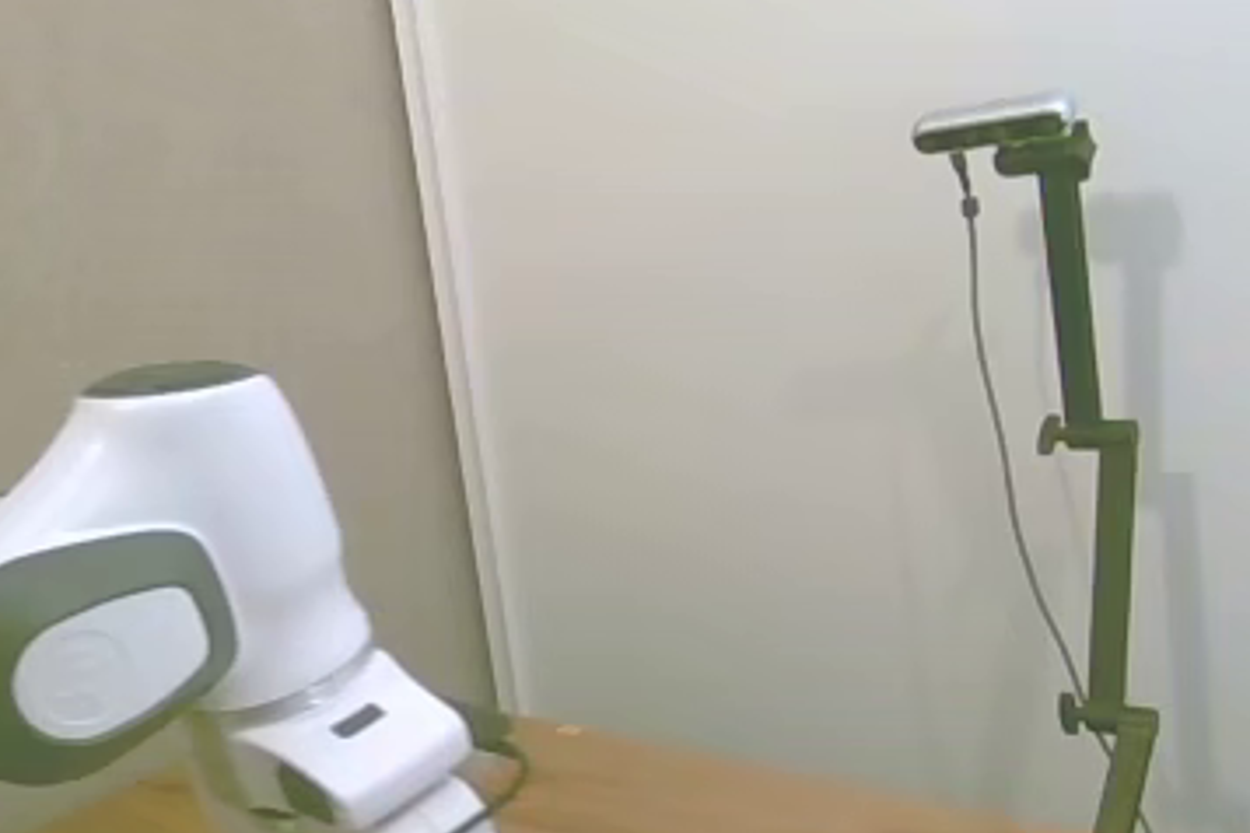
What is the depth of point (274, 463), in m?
0.534
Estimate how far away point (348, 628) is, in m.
0.570
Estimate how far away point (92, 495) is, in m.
0.499
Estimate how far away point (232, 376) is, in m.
0.531
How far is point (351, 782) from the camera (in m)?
0.528
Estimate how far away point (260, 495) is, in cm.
52.9
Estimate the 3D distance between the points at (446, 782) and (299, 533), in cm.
11.7
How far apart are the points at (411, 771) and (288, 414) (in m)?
0.150
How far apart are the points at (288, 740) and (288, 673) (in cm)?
2.7
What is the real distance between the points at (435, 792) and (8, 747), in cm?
16.4
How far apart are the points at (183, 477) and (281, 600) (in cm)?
6.4
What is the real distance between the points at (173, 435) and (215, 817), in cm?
24.4
